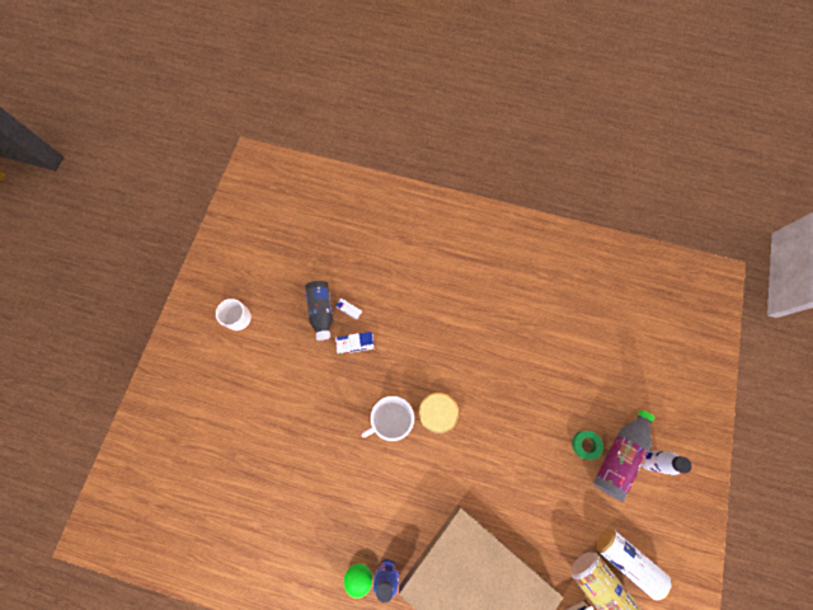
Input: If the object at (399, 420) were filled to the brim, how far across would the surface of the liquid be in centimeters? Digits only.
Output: 8.0
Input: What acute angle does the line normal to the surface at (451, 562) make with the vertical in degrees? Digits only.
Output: 0
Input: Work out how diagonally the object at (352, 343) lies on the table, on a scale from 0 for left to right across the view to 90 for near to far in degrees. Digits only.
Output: 10
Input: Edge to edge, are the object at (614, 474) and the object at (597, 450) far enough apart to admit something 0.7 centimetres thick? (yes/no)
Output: Yes
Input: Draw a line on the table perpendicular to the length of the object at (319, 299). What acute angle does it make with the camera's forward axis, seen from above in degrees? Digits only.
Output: 80
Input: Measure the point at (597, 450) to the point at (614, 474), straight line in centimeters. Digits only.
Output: 6.0
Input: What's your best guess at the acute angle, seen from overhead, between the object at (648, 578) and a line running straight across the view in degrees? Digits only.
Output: 40
